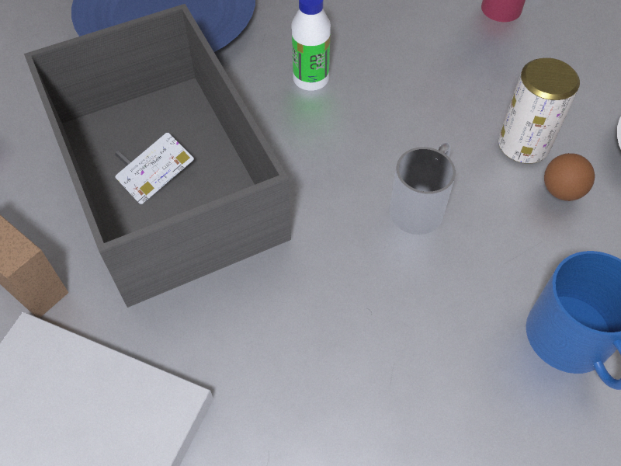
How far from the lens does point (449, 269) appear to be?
78.1cm

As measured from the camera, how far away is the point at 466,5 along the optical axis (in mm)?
1026

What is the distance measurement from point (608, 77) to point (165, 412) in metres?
0.731

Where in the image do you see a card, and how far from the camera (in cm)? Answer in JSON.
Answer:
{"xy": [154, 168], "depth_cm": 84.1}

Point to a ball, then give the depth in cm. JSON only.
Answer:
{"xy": [569, 176], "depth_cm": 79.0}

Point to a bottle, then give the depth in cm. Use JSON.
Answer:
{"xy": [310, 45], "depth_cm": 86.5}

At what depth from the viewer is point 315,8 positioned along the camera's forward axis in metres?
0.830

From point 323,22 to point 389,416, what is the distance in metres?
0.478

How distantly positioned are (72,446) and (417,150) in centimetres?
47.0

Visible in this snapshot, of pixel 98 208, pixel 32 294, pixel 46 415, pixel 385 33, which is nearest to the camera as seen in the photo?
pixel 46 415

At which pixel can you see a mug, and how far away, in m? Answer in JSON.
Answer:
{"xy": [421, 176], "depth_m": 0.814}

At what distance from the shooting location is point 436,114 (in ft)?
2.980

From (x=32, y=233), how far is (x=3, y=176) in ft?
0.329

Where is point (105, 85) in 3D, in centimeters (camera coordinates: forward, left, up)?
(88.1, 26.4, 18.9)

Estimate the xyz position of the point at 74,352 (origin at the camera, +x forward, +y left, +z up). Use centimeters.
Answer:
(69.6, 24.0, -12.2)

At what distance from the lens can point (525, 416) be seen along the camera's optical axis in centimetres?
69.0

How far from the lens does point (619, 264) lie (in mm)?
678

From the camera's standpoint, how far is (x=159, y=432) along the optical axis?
2.141ft

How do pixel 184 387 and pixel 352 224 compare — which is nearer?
pixel 184 387

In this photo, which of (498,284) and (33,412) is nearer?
(33,412)

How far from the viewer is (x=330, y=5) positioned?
1.025m
